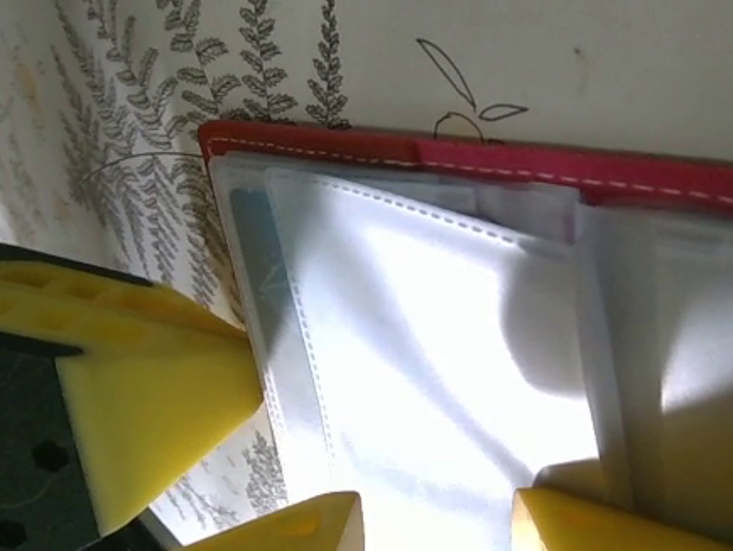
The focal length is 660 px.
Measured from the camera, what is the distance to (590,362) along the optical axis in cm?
7.3

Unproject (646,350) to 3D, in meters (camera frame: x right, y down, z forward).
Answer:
(0.030, 0.008, 0.069)

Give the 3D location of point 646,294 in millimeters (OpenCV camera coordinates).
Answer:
(29, 2, 66)

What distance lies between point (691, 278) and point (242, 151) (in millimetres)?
83

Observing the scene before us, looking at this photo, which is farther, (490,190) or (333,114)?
(333,114)

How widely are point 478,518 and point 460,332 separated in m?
0.035

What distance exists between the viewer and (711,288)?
0.061 m

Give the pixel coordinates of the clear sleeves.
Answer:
(429, 321)

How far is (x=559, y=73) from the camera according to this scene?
0.228 feet

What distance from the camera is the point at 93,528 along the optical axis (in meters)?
0.126

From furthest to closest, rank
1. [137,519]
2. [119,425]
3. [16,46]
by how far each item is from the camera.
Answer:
[137,519], [16,46], [119,425]

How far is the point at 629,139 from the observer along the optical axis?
66 mm

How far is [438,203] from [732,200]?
3.7 cm

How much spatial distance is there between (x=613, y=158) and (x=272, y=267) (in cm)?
6.7

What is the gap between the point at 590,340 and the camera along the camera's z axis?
7.2 cm

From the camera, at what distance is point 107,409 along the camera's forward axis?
0.395 ft

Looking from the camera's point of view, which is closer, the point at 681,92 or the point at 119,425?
the point at 681,92

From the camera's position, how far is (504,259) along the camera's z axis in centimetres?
7.9
